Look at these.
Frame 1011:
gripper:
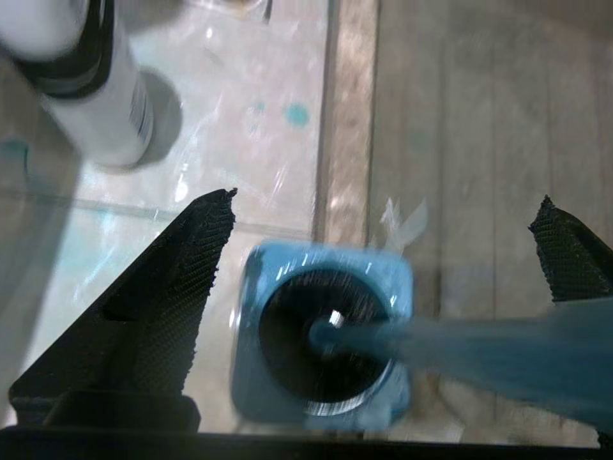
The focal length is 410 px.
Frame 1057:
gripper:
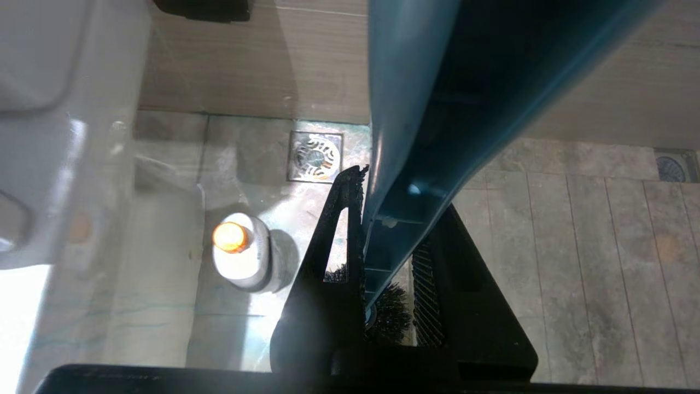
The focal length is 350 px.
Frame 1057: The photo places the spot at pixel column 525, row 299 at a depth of 0.618 metres.
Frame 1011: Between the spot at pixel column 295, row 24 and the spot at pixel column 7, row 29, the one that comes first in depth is the spot at pixel column 7, row 29.
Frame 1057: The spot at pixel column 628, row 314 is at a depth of 0.630 metres.
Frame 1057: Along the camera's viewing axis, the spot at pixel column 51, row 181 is 0.197 metres out.
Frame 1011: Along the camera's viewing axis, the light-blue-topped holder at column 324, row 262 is 0.224 metres out.
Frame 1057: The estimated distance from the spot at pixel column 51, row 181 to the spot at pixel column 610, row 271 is 0.818 metres.
